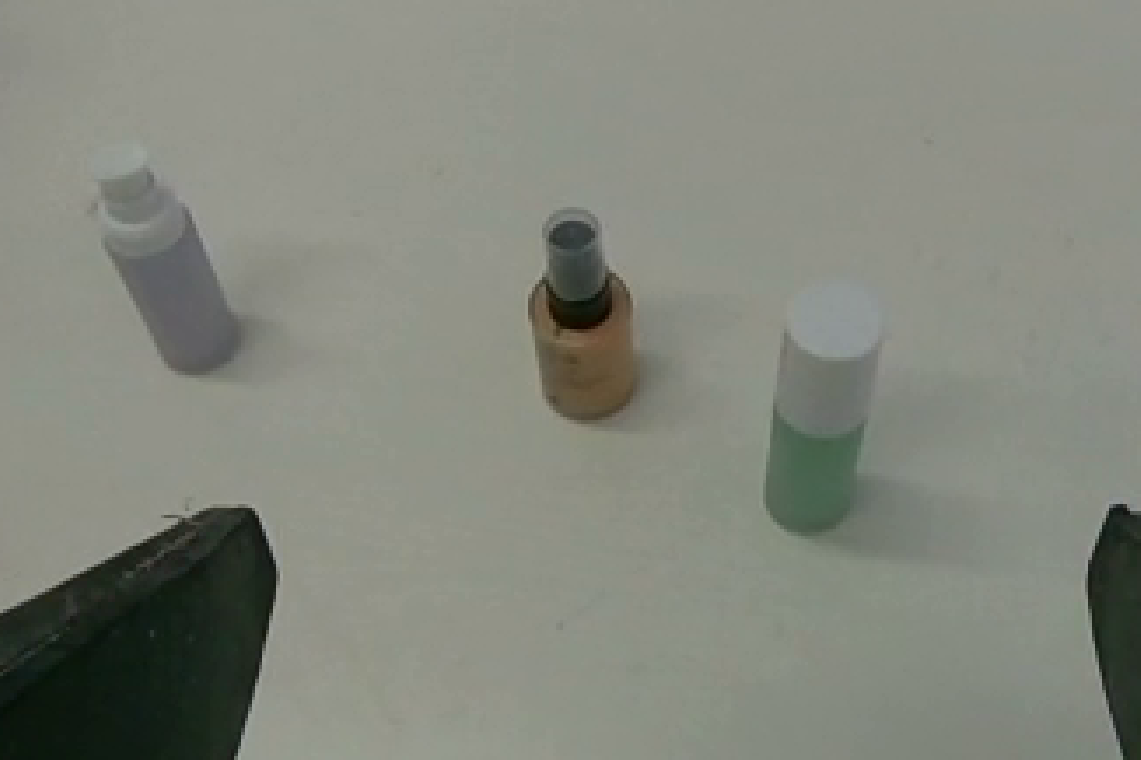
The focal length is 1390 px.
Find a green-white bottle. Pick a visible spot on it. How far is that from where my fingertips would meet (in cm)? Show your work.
Where the fingertips would meet: at (670, 538), depth ≈ 14.9 cm
Green-white bottle: at (834, 323), depth ≈ 40.4 cm
Ahead = object depth − fingertip depth = 40.4 − 14.9 = 25.5 cm
Right of the fingertips ≈ 4.8 cm
Down from the fingertips ≈ -2.7 cm
Distance = √(ahead² + right² + down²) = √(25.5² + 4.8² + (-2.7)²) = 26.1 cm
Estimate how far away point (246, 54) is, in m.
0.621
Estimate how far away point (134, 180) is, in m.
0.449
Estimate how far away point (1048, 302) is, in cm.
54.8
